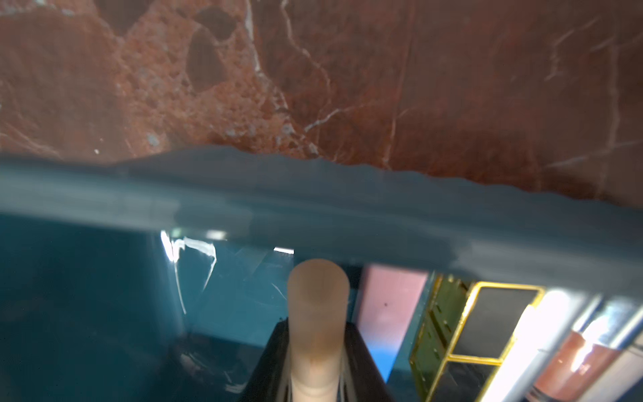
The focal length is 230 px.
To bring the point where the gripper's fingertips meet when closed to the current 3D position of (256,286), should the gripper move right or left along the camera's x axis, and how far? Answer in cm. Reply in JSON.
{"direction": "left", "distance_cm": 3.0}

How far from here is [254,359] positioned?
5.23 inches

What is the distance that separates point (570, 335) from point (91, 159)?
0.672 ft

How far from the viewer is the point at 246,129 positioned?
3.39 inches

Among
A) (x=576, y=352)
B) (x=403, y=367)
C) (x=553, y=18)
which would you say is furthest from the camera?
(x=403, y=367)

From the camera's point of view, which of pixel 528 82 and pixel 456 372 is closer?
pixel 528 82

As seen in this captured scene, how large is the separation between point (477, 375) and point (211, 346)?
0.444ft

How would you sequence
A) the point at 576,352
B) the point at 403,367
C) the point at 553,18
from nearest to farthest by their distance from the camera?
the point at 553,18, the point at 576,352, the point at 403,367

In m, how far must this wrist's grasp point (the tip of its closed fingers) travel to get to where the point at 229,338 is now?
0.065

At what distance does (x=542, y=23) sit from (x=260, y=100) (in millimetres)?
90

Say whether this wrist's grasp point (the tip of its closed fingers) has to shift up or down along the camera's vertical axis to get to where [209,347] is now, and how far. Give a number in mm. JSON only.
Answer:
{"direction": "down", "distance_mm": 29}

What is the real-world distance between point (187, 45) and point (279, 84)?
33 mm

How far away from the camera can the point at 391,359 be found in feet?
0.310

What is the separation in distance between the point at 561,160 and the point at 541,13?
0.047 meters

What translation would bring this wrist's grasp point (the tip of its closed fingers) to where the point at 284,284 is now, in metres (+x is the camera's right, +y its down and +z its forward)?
(-0.015, -0.013, 0.015)

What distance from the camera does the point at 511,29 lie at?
0.224 feet

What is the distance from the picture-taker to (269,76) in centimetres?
7.8

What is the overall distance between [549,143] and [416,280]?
0.066 m

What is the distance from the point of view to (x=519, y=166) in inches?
3.29

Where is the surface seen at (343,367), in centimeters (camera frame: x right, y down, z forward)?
(1.0, 5.4, 7.8)

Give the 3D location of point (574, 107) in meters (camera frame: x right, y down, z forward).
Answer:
(0.086, -0.029, 0.075)

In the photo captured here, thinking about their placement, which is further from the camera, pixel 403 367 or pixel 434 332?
pixel 403 367

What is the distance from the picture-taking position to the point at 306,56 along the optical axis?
7.5 cm

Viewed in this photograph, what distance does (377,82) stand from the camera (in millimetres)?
77

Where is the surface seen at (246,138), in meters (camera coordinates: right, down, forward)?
(-0.026, -0.023, 0.088)

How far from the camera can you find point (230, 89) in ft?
0.266

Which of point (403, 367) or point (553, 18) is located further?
point (403, 367)
